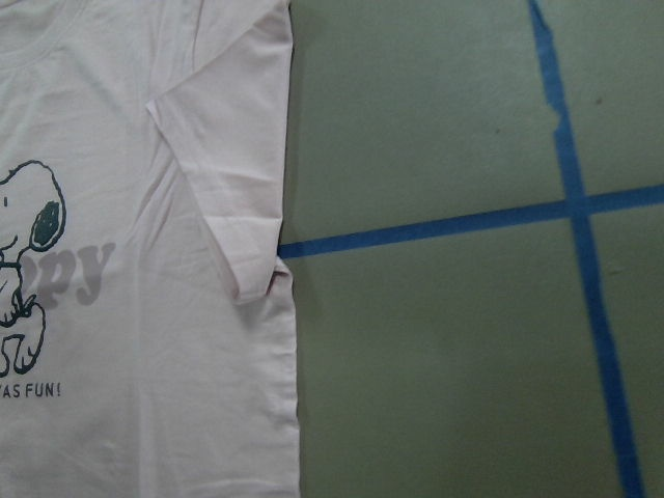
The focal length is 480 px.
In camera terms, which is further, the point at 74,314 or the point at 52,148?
the point at 52,148

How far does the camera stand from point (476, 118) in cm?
28.4

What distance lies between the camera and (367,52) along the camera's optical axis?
12.31 inches

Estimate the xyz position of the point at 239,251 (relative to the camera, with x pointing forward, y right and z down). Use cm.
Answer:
(29.5, -5.8, 0.3)

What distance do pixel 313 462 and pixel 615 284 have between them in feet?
0.641

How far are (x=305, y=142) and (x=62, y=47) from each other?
24.2cm

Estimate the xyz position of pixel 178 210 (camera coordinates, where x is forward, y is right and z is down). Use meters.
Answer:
(0.340, -0.109, -0.026)

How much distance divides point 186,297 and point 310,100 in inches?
6.21

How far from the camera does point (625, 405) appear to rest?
24.0cm

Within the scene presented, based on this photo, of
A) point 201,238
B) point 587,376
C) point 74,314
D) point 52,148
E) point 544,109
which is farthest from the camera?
point 52,148

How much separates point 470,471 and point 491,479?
0.036 feet

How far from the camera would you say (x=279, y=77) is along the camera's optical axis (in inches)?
12.90

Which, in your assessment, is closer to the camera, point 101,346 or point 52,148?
point 101,346

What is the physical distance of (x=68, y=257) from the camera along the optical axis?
0.364 m

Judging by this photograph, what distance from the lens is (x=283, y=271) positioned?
0.995 ft

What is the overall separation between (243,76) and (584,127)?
22.0 cm

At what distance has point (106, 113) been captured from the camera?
14.66 inches

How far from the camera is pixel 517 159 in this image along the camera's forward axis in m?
0.274

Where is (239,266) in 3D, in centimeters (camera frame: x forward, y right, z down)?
(29.0, -5.7, 1.1)

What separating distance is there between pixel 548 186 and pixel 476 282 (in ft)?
0.218

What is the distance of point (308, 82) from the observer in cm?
32.3

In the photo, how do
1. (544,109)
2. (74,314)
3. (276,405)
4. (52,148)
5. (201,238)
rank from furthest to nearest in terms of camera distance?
(52,148)
(74,314)
(201,238)
(276,405)
(544,109)

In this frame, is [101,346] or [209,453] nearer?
[209,453]
